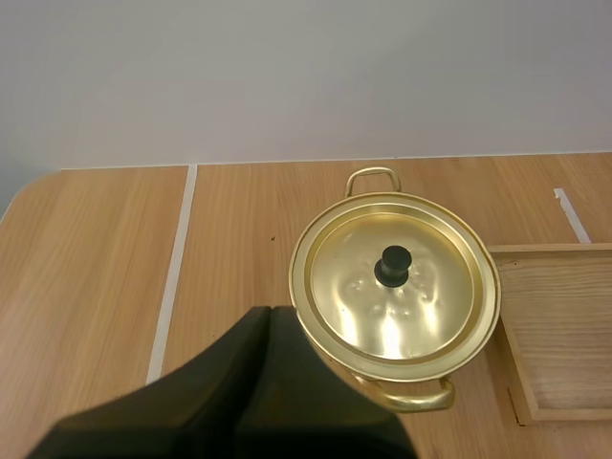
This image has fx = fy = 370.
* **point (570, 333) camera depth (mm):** 339
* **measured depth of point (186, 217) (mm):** 432
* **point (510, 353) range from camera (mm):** 318
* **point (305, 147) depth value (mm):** 462
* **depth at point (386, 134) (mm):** 447
